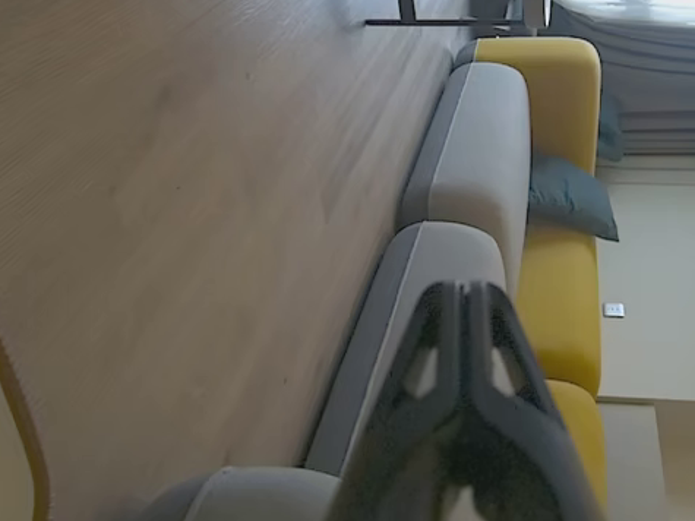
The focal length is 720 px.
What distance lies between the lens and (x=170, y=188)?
97.4 centimetres

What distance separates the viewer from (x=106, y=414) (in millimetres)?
869

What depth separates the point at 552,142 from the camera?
2912mm

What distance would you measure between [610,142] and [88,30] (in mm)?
3067

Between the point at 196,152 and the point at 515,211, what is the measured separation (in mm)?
1338

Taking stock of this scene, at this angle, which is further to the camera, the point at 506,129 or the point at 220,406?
the point at 506,129

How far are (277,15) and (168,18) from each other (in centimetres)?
34.5

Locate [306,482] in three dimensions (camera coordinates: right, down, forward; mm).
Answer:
(-43, 244, 834)

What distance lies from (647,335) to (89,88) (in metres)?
2.33

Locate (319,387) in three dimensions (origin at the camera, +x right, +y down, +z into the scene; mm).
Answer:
(-53, 256, 1523)

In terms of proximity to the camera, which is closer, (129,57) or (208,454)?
(129,57)

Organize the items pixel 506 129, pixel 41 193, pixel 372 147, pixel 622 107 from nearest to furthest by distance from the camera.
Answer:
pixel 41 193
pixel 372 147
pixel 506 129
pixel 622 107

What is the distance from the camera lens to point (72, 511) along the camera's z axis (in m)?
0.82

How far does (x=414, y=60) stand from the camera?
7.296ft

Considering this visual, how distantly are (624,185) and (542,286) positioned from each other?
1327mm

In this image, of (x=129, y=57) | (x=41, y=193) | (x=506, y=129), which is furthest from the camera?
(x=506, y=129)

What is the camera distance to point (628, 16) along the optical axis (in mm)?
3307

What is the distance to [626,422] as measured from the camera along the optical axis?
2.34 m

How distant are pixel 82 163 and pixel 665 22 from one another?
323.6 centimetres

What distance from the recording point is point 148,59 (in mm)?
911

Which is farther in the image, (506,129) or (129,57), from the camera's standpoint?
(506,129)

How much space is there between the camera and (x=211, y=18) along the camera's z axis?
1.05m

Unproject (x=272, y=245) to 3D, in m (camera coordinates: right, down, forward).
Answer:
(-0.124, -0.029, 1.271)
